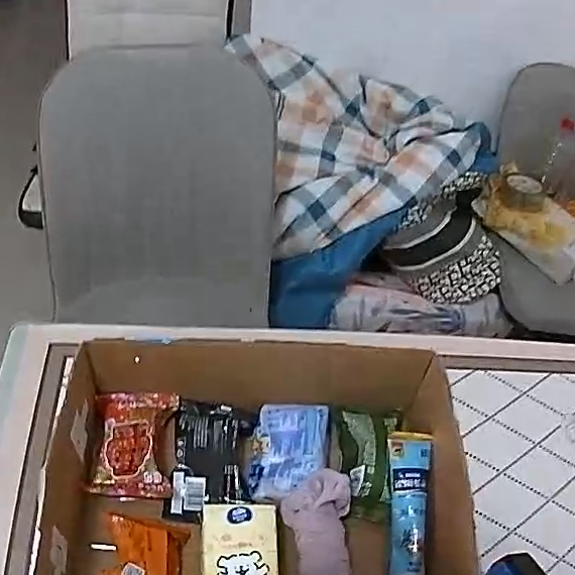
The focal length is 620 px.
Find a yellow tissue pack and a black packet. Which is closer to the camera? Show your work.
Yellow tissue pack: pixel (242, 570), depth ≈ 48.7 cm
Black packet: pixel (209, 448), depth ≈ 57.8 cm
Comparison: 48.7 < 57.8
Closer: yellow tissue pack
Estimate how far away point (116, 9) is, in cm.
125.7
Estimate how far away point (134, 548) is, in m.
0.499
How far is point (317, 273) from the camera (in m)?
1.128
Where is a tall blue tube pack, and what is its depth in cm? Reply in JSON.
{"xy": [409, 533], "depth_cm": 51.3}
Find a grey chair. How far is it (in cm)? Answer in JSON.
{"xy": [156, 196], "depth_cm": 98.3}
